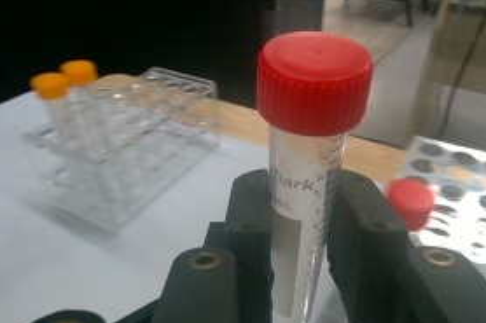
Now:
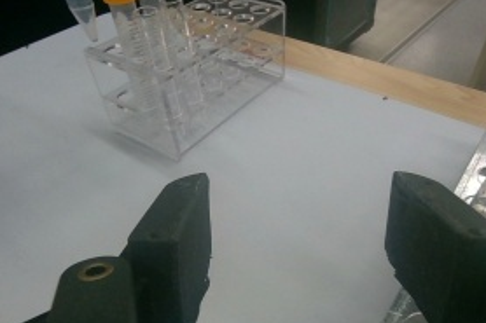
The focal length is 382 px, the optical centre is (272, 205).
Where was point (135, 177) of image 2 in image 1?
[73, 252]
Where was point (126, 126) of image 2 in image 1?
[65, 201]
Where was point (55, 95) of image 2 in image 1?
out of view
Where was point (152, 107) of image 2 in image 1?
[89, 186]
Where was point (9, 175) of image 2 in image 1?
out of view
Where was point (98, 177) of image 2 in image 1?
[36, 254]
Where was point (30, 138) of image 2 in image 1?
out of view
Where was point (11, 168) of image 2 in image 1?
out of view
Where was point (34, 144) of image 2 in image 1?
out of view
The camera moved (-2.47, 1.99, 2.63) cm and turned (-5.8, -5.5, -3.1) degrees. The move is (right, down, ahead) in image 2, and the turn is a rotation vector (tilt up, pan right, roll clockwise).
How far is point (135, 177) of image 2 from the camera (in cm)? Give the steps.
Match in image 1: (73, 252)
Lens distortion: small
Without the rotation = (73, 252) rotated by (5.8, 5.5, 3.1) degrees = (117, 203)
Parallax in y = 203 − 177 = 26 px
Pixels from centre = 203 − 205 = -2 px
Depth = (focal length × move down − pixels from centre × move ahead) ÷ parallax = (382 × 1.99 − (-2) × 2.63) ÷ 26 = (760.18 − (-5.26)) ÷ 26 = 765.44 ÷ 26 = 29.4 cm
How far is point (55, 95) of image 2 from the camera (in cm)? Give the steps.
Match in image 1: out of view, so can't triangulate
Depth by eye ≈ 37.2 cm
